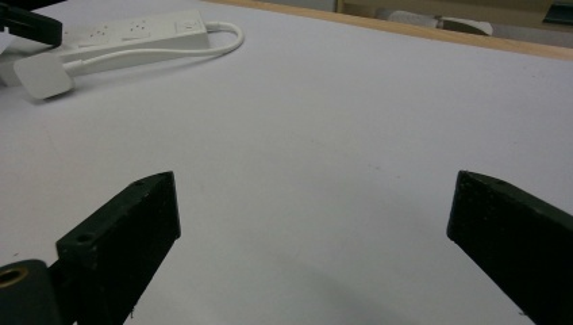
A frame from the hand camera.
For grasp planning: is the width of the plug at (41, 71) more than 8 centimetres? no
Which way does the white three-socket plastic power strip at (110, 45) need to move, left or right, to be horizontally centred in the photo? right
